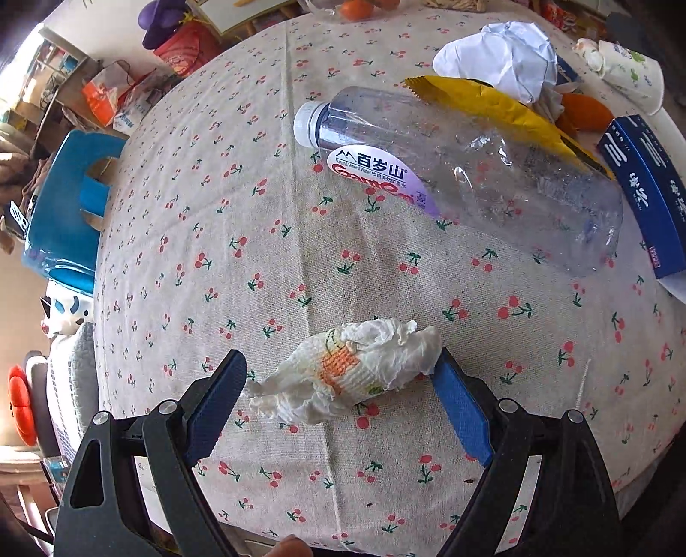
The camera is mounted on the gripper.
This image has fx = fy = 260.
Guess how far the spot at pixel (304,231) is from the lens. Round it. Approximately 15 cm.
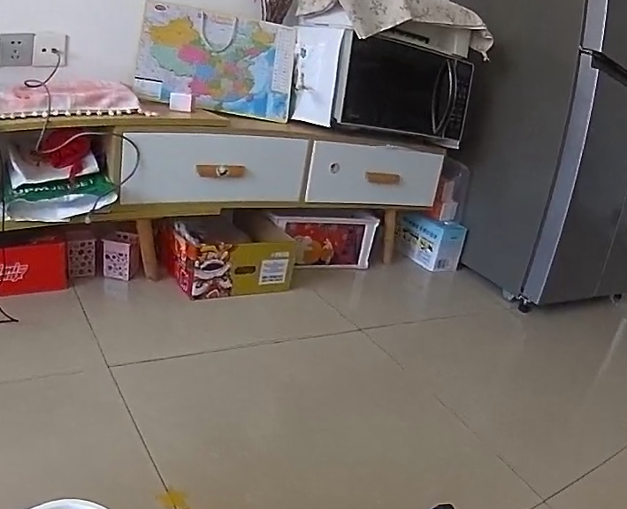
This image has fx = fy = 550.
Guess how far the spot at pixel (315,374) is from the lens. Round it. Approximately 106 cm.
